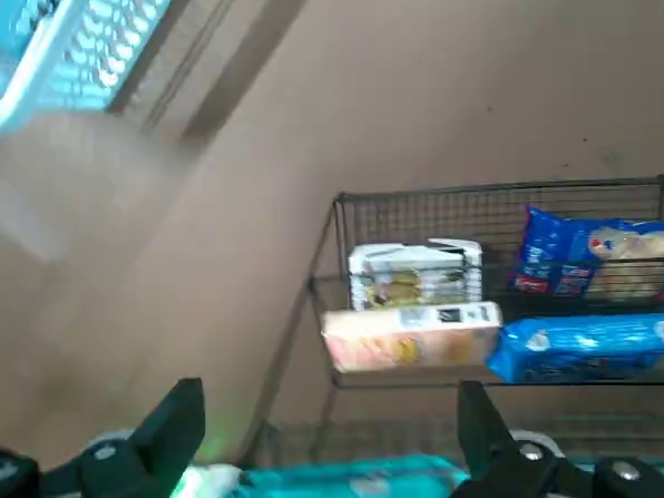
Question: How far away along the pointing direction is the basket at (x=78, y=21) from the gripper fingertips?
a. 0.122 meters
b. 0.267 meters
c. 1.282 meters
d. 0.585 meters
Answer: b. 0.267 meters

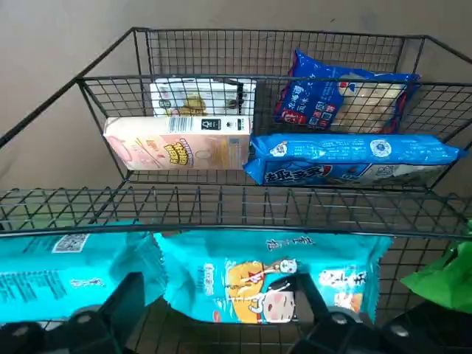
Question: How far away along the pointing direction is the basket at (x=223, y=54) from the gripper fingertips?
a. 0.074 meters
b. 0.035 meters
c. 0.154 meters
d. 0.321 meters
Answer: d. 0.321 meters

